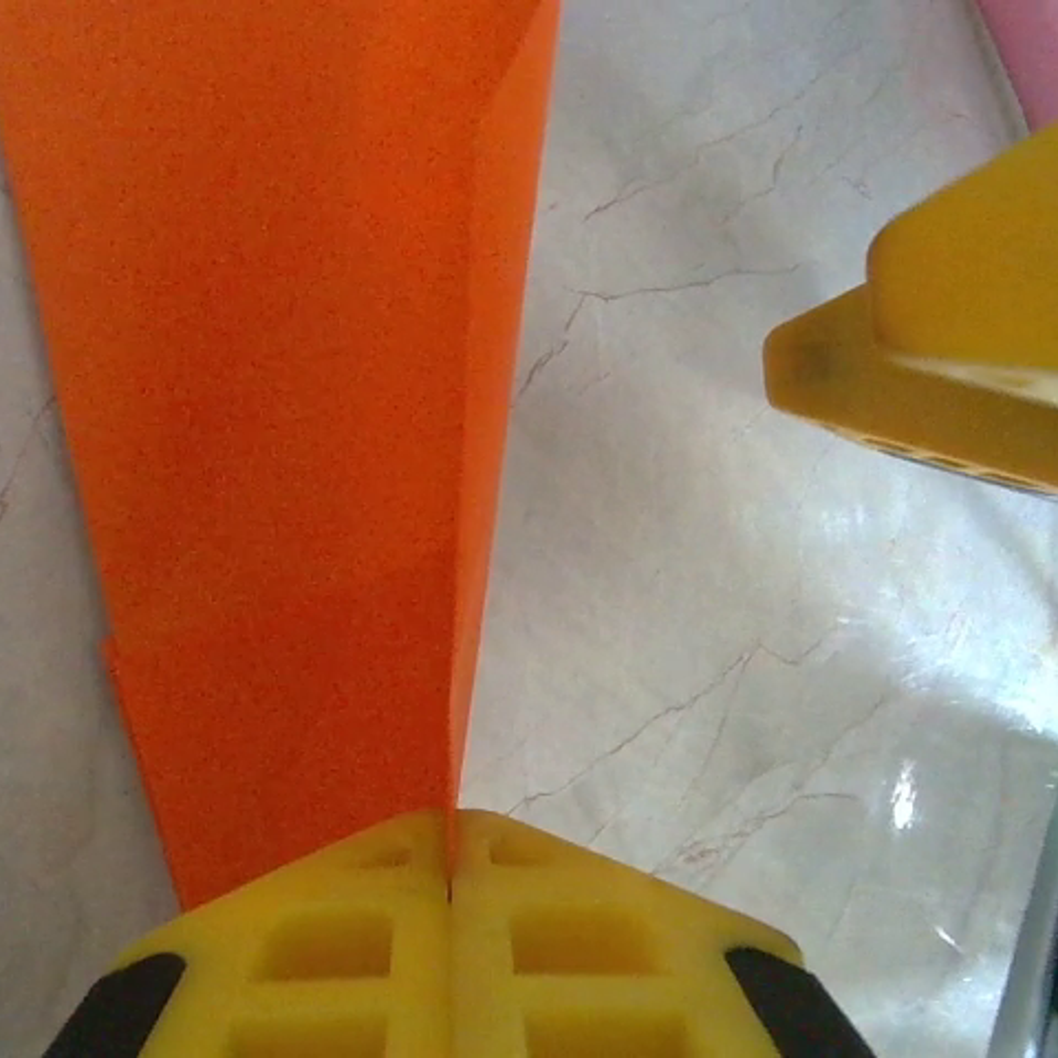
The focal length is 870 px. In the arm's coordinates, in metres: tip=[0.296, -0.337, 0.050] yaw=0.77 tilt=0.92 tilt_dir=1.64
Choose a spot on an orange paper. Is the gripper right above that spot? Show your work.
Orange paper: at (274, 197)
Spot straight below the gripper: (308, 831)
Error right in the picture: about -0.011 m
Error up in the picture: about 0.087 m
Picture right, in the arm's axes = (cos(yaw), sin(yaw)) = (cos(0.77), sin(0.77)) = (0.718, 0.696)
Picture up, in the arm's axes = (-sin(yaw), cos(yaw)) = (-0.696, 0.718)
Move = error right * picture right + error up * picture up = -0.011 * (0.718, 0.696) + 0.087 * (-0.696, 0.718) = (-0.068, 0.055) m
Goal = tip + move = (0.296, -0.337) + (-0.068, 0.055) = (0.228, -0.282) m
Length of the move = sqrt((-0.068)^2 + 0.055^2) = 0.087 m
Lined up (within 0.02 m)? 0.087 >= 0.02, so no
